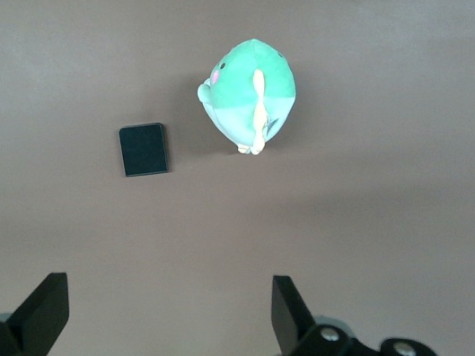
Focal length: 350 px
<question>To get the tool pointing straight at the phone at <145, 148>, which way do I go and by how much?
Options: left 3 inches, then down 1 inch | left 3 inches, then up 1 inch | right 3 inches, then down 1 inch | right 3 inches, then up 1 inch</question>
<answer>left 3 inches, then up 1 inch</answer>
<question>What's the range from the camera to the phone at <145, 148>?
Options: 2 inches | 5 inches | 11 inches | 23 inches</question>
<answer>23 inches</answer>
